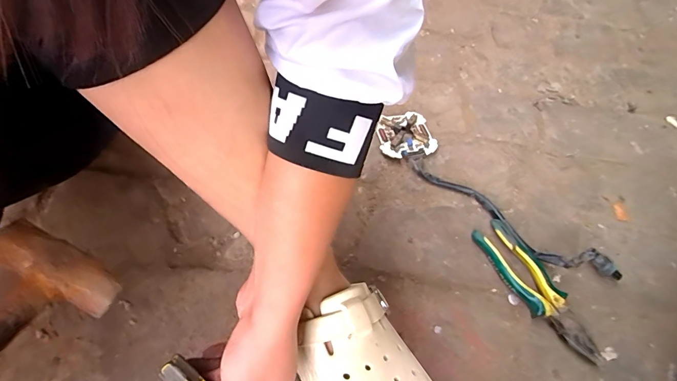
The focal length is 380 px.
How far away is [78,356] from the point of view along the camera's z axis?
0.41 m

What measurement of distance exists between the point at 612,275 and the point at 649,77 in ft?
1.47

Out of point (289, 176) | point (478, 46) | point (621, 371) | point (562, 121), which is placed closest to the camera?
point (289, 176)

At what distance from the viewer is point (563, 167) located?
579mm

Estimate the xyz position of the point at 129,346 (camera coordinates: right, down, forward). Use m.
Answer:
(-0.230, 0.172, 0.420)

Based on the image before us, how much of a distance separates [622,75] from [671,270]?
383mm

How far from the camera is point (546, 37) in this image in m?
0.77

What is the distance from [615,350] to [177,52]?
55.3 centimetres

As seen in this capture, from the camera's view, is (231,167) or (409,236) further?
(409,236)

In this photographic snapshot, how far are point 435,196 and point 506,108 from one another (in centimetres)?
22.5

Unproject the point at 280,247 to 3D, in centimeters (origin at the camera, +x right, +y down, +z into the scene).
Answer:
(-3.9, 3.8, 25.5)

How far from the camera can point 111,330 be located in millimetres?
428

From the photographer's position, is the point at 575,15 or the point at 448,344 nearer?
the point at 448,344

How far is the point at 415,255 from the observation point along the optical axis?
0.49 m

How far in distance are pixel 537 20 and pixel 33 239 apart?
2.956 ft

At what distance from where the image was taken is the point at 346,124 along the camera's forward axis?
0.768ft

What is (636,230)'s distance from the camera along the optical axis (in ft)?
1.74

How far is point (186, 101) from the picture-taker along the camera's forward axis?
0.704ft

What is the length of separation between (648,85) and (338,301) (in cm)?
72.1

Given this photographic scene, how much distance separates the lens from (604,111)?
2.132 feet

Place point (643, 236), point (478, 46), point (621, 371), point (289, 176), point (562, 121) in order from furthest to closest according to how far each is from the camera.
point (478, 46) → point (562, 121) → point (643, 236) → point (621, 371) → point (289, 176)

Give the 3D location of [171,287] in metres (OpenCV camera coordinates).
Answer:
(-0.200, 0.115, 0.455)

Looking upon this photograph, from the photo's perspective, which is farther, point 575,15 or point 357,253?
point 575,15
